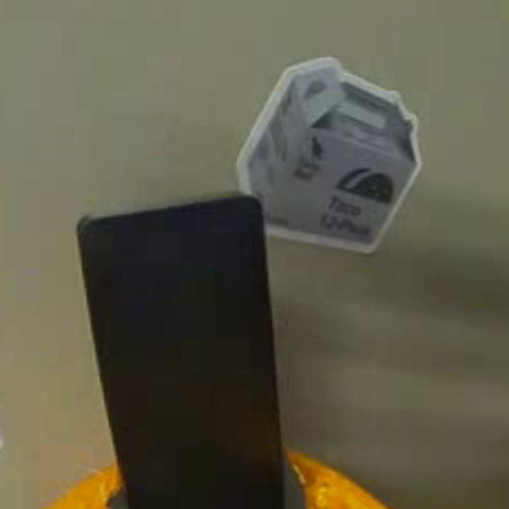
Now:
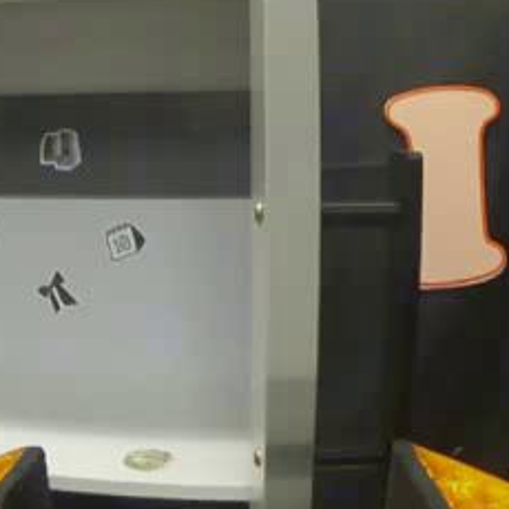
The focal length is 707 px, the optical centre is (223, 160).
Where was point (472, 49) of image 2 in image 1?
out of view
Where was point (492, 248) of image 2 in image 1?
out of view
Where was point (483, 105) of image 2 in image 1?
out of view
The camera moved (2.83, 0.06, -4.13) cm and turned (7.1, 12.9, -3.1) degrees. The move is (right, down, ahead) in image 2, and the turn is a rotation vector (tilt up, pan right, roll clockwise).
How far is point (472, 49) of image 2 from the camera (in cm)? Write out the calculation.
Match in image 1: out of view, so can't triangulate
Estimated depth: about 23.2 cm
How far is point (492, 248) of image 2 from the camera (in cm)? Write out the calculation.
Match in image 1: out of view, so can't triangulate
Estimated depth: about 22.7 cm
